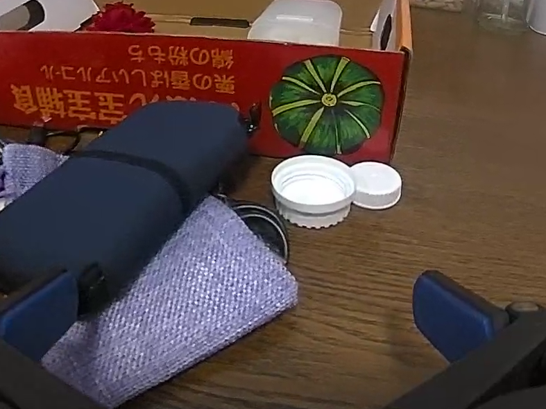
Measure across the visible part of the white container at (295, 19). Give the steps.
True size: about 6.4 cm
Edge pixels: (257, 17), (340, 24)
Size in the image = sqrt((340 - 257)^2 + (24 - 17)^2) = 83 px
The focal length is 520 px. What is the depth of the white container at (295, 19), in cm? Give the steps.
Depth = focal length * true size / size in the image = 520 * 6.4 / 83 = 40.1 cm
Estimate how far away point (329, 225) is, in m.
0.24
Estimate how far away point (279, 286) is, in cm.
19.3
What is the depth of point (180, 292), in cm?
18.9
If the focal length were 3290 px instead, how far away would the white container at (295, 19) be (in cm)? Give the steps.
Depth = focal length * true size / size in the image = 3290 * 6.4 / 83 = 253.7 cm
